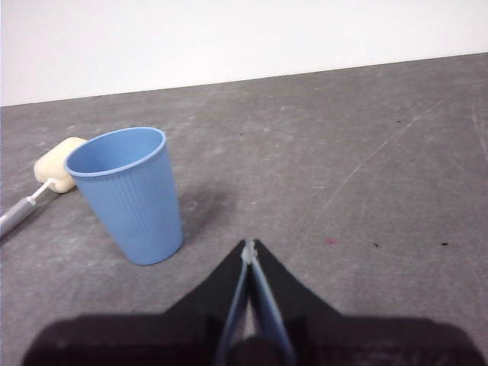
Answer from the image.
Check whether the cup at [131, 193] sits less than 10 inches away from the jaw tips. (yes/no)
yes
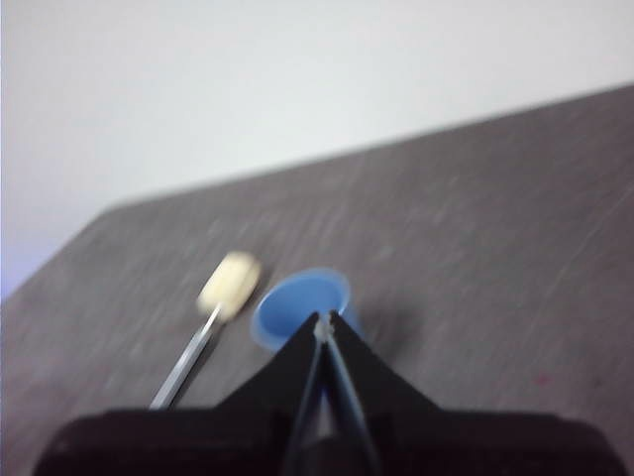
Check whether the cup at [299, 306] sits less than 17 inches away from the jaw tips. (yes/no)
yes
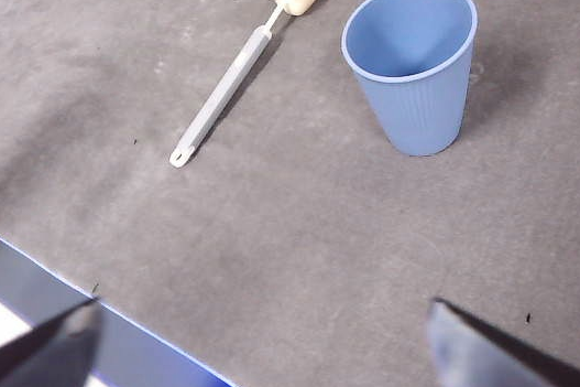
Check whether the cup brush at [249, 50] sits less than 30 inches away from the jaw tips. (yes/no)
yes
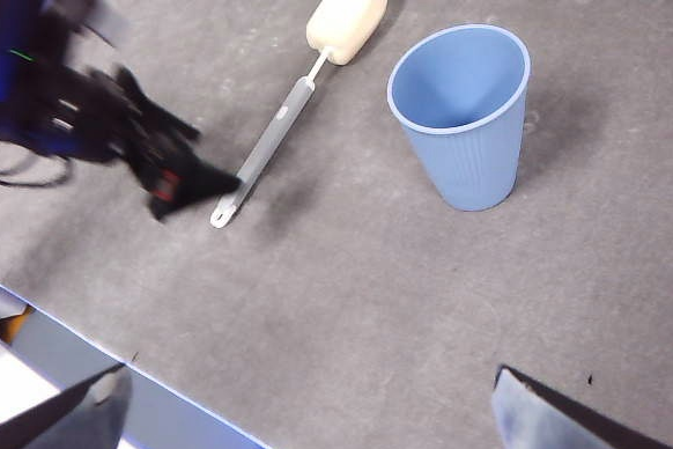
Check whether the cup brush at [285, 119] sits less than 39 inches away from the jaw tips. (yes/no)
yes
